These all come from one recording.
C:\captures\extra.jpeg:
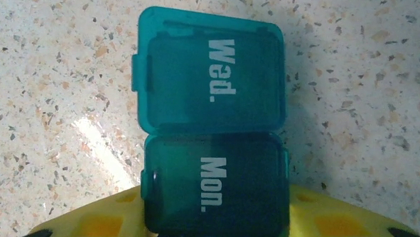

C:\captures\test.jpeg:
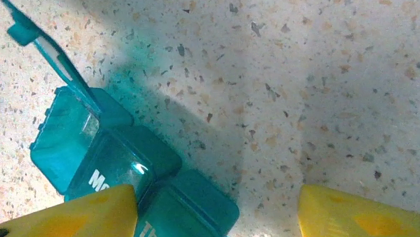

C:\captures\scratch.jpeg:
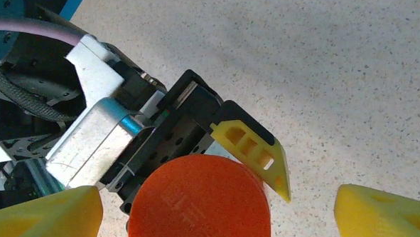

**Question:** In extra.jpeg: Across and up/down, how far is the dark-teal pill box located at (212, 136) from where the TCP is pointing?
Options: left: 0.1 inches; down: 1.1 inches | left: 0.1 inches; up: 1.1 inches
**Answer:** left: 0.1 inches; up: 1.1 inches

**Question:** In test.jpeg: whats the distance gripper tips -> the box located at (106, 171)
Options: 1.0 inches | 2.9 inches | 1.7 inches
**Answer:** 1.7 inches

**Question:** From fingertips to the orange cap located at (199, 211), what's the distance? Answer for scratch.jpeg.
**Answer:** 0.3 inches

